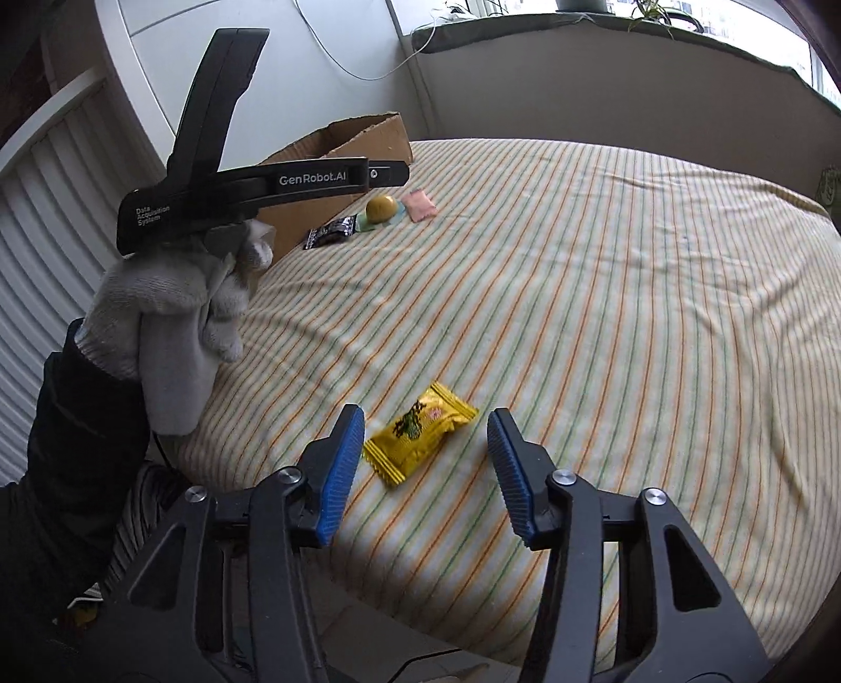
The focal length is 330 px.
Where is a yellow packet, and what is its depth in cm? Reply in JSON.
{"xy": [395, 451], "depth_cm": 12.9}
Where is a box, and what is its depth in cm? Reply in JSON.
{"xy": [378, 136], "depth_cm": 28.9}
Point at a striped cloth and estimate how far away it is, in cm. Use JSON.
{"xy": [649, 309], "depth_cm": 14.4}
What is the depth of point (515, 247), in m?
0.20
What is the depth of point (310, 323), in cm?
20.0
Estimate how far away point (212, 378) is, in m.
0.17
